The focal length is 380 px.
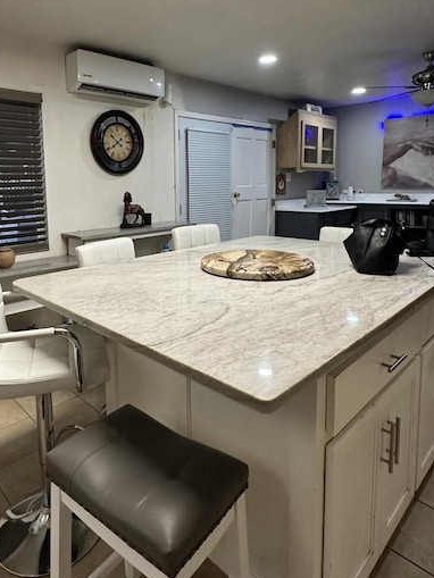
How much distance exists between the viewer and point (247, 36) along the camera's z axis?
2.71 meters

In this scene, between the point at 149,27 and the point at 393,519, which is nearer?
the point at 393,519

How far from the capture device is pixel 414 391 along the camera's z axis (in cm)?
158

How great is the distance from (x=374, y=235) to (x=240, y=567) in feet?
3.97

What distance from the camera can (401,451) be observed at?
1.57m

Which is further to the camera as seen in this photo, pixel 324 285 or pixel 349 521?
pixel 324 285

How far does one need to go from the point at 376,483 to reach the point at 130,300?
95 centimetres

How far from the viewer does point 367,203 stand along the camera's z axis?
5560 millimetres

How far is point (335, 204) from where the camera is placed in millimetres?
5701

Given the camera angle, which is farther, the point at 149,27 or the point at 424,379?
the point at 149,27

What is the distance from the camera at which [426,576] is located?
1550mm

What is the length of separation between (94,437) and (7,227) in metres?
2.27

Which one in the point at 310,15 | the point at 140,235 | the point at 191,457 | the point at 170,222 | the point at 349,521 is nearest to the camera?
the point at 191,457

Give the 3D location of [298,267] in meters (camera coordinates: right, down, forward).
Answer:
(0.33, -0.11, 1.69)

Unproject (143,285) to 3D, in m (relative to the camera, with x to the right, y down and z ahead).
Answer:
(-0.30, -0.03, 1.49)

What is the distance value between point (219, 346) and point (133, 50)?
2985mm

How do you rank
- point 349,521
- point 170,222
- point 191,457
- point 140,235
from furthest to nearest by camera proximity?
point 170,222
point 140,235
point 349,521
point 191,457

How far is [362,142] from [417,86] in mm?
1850

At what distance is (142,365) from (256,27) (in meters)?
2.53

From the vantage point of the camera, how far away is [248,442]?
3.84ft

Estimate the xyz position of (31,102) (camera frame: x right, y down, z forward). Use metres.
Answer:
(-1.45, -1.45, 2.59)

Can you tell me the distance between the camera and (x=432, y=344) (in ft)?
5.56

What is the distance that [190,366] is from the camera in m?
0.83
